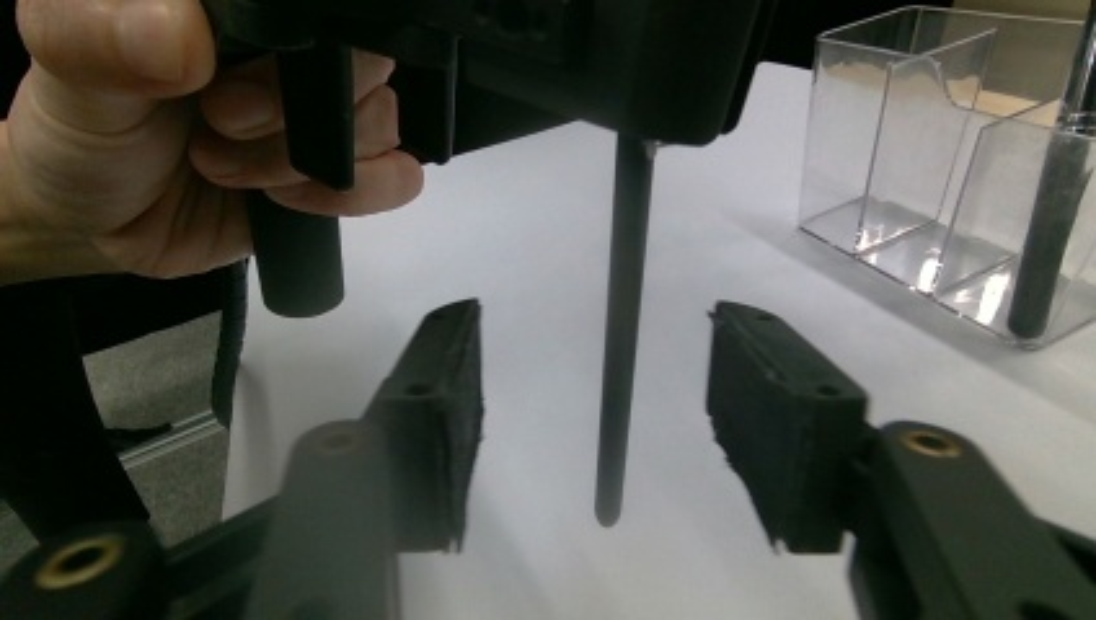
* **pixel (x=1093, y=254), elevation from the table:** 4.4 centimeters
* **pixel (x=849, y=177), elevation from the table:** 4.2 centimeters
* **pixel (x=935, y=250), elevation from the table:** 2.6 centimeters
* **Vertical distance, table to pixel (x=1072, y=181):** 7.0 centimeters
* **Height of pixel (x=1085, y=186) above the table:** 6.9 centimeters
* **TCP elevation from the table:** 10.1 centimeters
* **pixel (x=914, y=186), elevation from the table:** 5.0 centimeters
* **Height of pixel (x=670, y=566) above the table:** 0.0 centimeters
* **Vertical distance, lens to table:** 17.6 centimeters
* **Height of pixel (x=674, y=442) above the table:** 0.0 centimeters
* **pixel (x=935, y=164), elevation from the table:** 6.1 centimeters
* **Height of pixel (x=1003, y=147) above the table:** 7.5 centimeters
